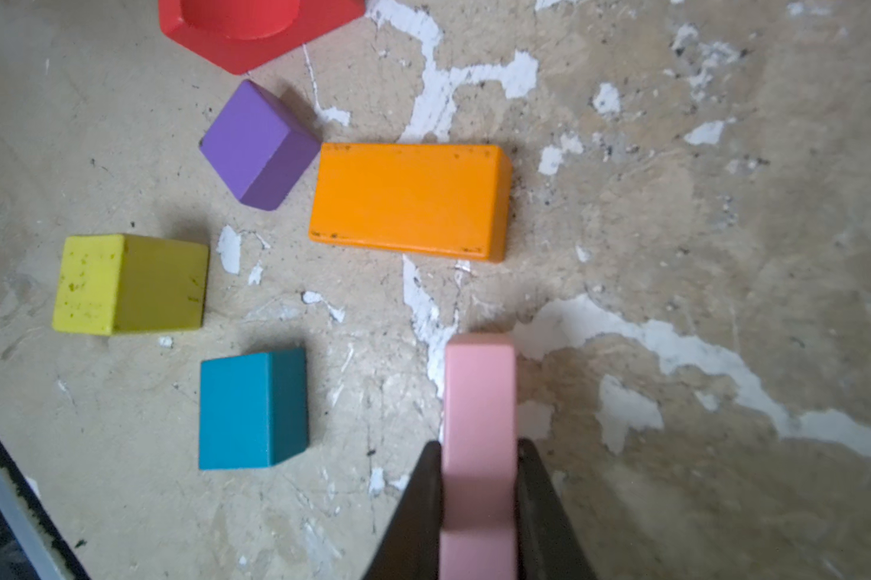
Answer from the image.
Operator: Would a small pan to the left move the yellow-green cube at column 123, row 283 closer to the edge of the picture?
Robot: no
Operator: After the wrist spins the camera 180 degrees about its viewing axis, where does the teal cube at column 250, row 407 appear, right or left?
Robot: right
Operator: Cropping slivers off the image's lower edge, which object is lost sooner, the orange block at column 410, row 200 or the pink block at column 478, row 377?
Robot: the pink block
Operator: In a mirror-image copy of this photo, is the pink block at column 478, row 377 to the left or right of the yellow-green cube at column 123, row 283?
Robot: left
Operator: With pixel x increasing to the right, is the image centre's x minus the red arch at column 253, row 2's x-coordinate negative or positive?
Robot: positive
Operator: If something were placed exactly halfway between the orange block at column 410, row 200 and the red arch at column 253, row 2, would it appear to the left of the orange block at column 410, row 200?
Robot: yes
